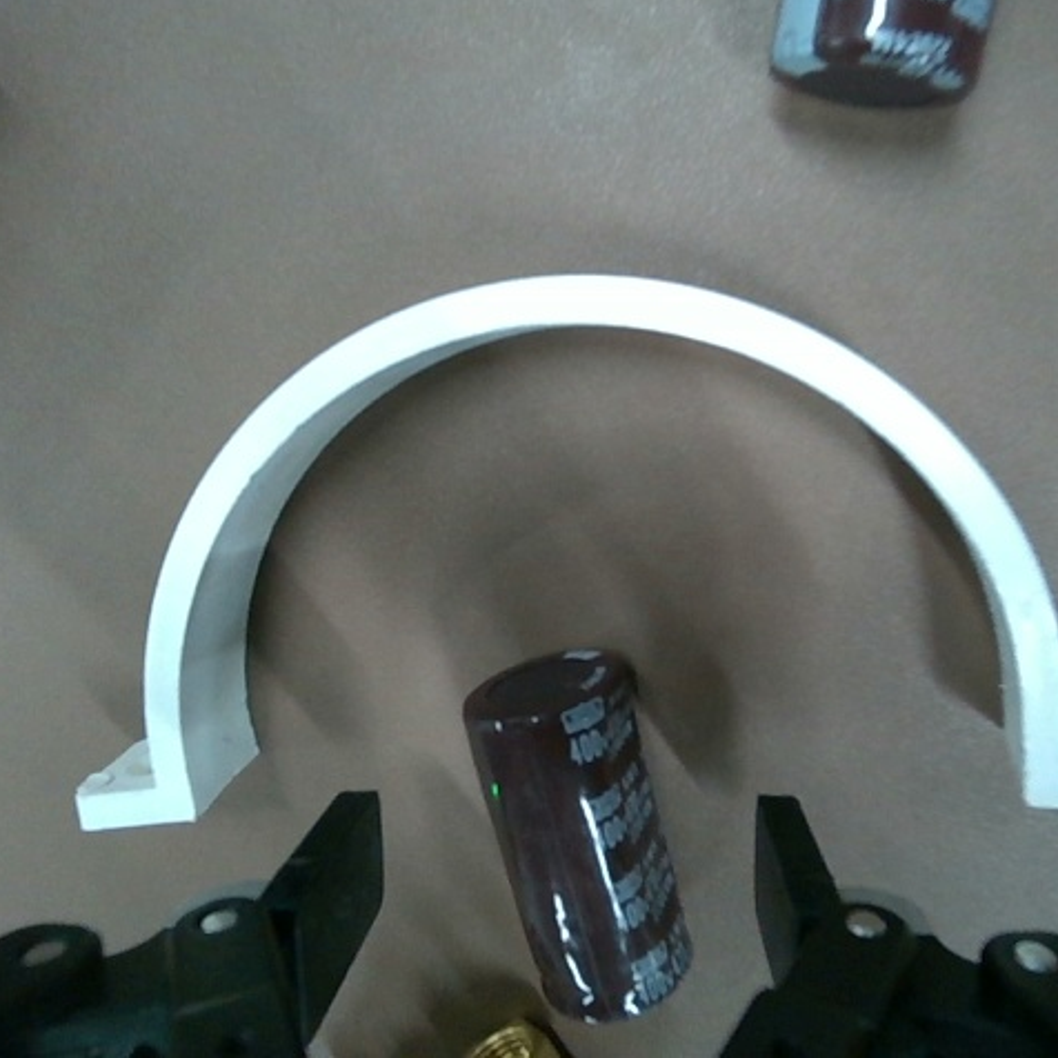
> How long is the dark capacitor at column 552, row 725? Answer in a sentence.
Physically, the dark capacitor at column 552, row 725 is about 6.6 cm in length.
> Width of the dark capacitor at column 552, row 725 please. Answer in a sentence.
A gripper closing on the dark capacitor at column 552, row 725 needs an opening of about 2.8 cm.
